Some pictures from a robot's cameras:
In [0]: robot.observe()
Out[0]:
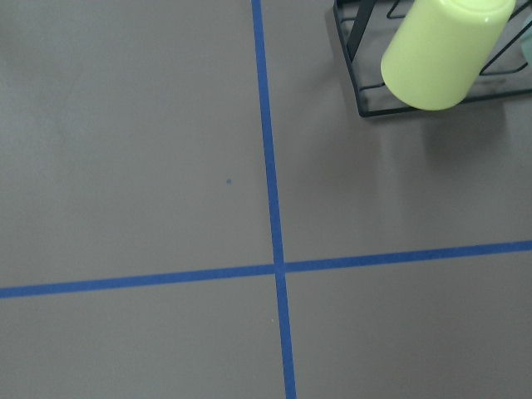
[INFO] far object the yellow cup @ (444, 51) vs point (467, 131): point (467, 131)
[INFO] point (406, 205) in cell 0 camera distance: 39.6 centimetres
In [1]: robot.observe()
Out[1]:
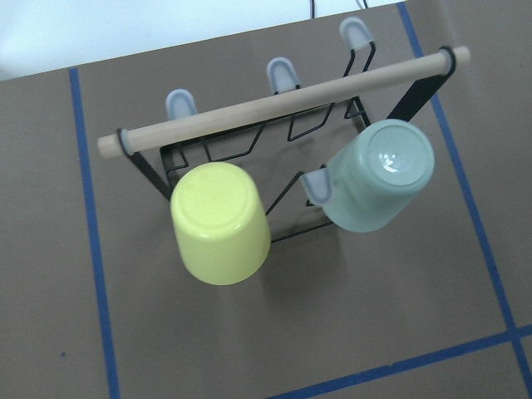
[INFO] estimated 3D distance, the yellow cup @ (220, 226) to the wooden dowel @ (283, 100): 8.9 centimetres
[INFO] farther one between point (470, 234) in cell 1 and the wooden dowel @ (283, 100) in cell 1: point (470, 234) in cell 1
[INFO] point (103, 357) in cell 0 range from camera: 37.9 centimetres
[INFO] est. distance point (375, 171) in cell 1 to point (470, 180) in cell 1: 23.7 centimetres
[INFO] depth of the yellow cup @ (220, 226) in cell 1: 24.7 centimetres
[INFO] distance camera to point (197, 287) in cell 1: 39.9 centimetres
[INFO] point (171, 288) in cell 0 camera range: 38.7 centimetres
